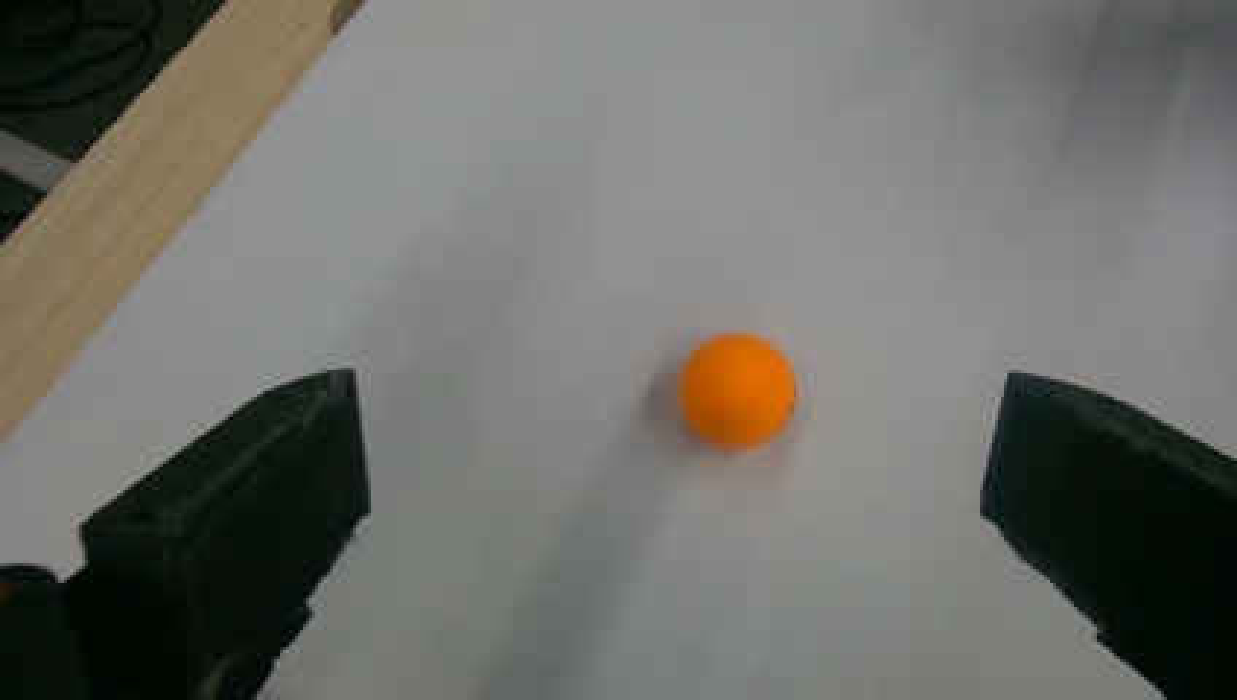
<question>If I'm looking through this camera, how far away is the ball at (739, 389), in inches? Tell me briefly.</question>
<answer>From the viewpoint of this photo, the ball at (739, 389) is 8.3 inches away.</answer>
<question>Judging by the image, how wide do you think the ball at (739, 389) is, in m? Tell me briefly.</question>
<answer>To grasp the ball at (739, 389), the gripper must open about 0.039 metres.</answer>
